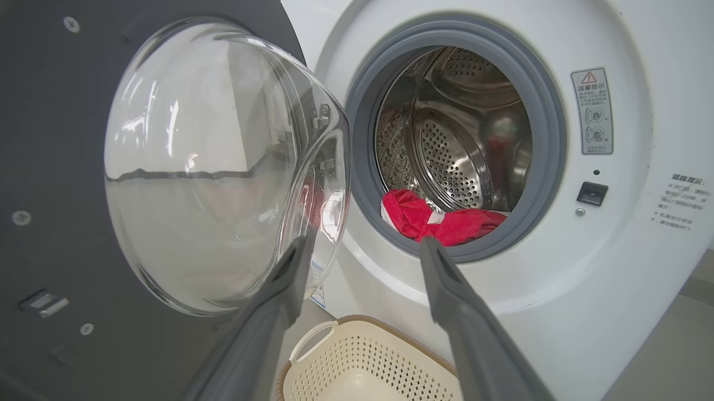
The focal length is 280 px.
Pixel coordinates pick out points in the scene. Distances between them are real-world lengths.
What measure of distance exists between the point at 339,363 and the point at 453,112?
641 millimetres

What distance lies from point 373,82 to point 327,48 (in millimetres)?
92

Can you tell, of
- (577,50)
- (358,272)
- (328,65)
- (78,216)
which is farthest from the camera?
(358,272)

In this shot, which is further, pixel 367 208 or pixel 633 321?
pixel 367 208

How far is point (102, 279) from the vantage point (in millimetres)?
165

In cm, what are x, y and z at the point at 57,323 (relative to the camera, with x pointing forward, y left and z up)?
(13.8, 15.9, -5.5)

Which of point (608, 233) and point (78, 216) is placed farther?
point (608, 233)

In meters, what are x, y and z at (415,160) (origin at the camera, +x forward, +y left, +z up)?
(0.796, -0.175, 0.177)

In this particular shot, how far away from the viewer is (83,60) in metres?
0.143

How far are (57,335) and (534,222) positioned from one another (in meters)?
0.415

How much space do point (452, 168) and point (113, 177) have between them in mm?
710

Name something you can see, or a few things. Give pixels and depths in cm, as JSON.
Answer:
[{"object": "steel drum", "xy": [457, 139], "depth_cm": 69.8}, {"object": "clothes", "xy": [441, 220], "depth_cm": 47.1}]

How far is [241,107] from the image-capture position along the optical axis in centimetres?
24.3

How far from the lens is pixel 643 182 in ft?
0.749

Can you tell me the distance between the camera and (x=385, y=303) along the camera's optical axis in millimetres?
523

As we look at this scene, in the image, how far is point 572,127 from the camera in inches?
10.35

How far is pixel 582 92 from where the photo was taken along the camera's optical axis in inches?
9.78

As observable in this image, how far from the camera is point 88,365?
0.158m
